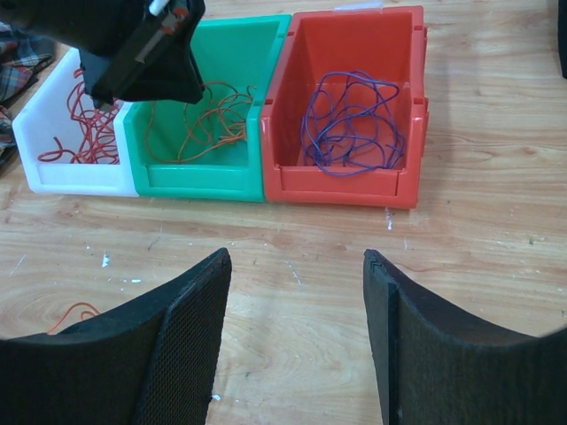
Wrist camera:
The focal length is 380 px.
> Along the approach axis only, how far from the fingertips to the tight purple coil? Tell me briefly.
About 20.3 centimetres along the axis.
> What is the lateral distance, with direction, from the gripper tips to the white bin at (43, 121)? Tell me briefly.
25.4 centimetres left, approximately.
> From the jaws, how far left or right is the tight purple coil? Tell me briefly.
Best guess: 1.5 centimetres right.
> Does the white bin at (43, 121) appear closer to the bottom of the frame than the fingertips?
No.
